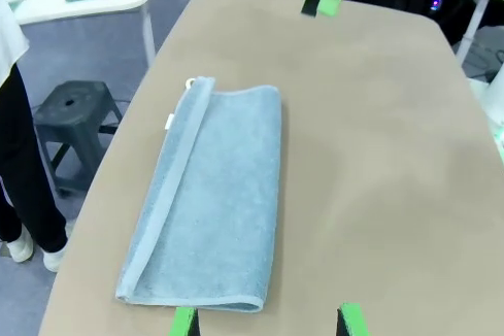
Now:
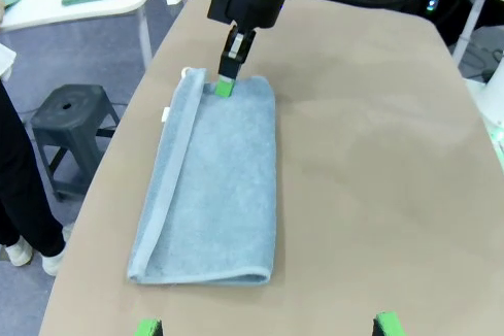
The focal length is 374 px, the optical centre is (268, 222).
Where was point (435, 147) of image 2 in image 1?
[438, 147]
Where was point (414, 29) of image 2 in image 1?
[418, 28]
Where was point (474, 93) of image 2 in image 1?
[478, 92]
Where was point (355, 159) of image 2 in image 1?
[358, 157]
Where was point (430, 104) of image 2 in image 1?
[433, 104]
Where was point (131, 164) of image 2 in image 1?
[134, 160]
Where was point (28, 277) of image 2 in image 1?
[29, 273]
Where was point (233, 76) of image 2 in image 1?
moved
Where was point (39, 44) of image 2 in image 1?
[42, 41]
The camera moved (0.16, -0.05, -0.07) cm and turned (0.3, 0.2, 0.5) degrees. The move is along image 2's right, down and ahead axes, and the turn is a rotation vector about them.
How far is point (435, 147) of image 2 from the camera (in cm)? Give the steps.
Match in image 1: (438, 147)
Lens distortion: too large to triangulate
Depth ≈ 52.3 cm
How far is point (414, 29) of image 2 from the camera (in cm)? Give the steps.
Match in image 1: (418, 28)
Lens distortion: too large to triangulate
Depth ≈ 74.4 cm
